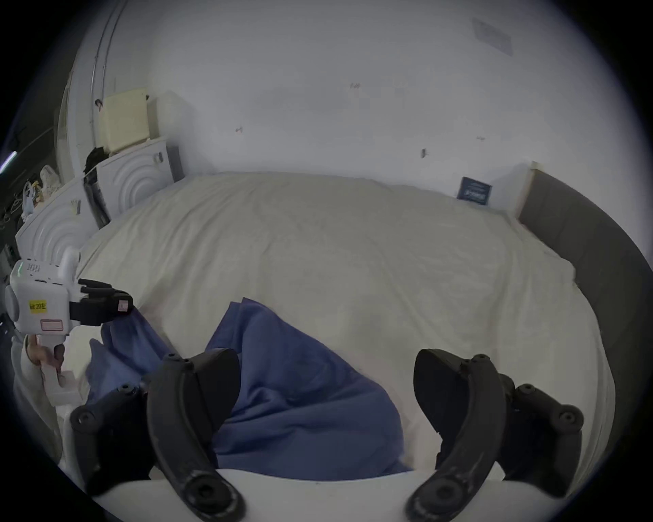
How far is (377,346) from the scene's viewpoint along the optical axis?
9.09 inches

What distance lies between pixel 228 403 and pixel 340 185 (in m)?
0.762

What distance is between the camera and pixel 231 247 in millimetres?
381

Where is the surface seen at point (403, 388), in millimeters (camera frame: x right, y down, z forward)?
(92, 151, 187)

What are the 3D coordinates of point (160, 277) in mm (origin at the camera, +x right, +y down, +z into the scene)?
(-345, 33, 304)

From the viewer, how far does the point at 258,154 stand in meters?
0.927

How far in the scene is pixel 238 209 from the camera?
1.735ft

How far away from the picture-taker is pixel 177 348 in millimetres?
206

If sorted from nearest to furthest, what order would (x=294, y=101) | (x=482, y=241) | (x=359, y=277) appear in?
(x=359, y=277) → (x=482, y=241) → (x=294, y=101)

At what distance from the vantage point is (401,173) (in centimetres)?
81.0

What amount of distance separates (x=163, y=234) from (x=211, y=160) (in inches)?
34.69

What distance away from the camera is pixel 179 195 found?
0.673 metres

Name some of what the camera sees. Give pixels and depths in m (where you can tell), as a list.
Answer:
- shirt [294,380]: 0.195 m
- dark headboard [582,246]

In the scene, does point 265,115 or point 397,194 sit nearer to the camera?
point 397,194

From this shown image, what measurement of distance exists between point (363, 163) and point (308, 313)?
80.6 centimetres

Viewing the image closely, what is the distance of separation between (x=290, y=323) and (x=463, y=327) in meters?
0.263

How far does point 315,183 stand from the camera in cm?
73.3

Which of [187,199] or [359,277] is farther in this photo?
[187,199]
